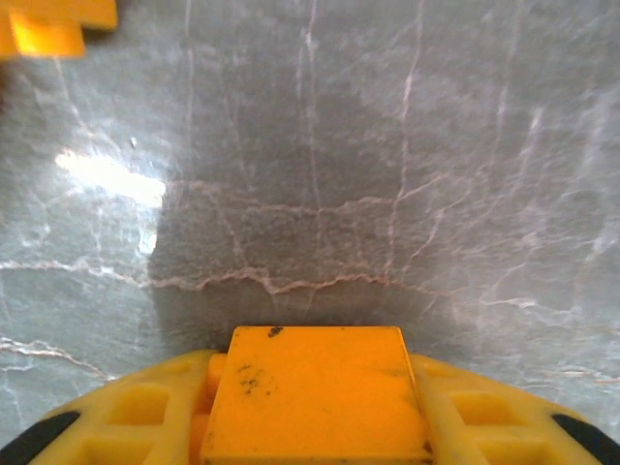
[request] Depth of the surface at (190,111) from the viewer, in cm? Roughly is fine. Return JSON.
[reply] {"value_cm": 7}
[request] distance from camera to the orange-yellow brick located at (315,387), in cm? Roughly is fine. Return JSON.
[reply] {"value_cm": 7}
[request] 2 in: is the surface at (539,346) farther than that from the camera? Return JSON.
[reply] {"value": true}
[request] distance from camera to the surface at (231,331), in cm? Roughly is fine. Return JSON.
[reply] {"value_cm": 9}
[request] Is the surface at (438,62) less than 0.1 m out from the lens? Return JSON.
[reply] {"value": true}
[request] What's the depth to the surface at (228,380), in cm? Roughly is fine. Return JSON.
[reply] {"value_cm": 7}
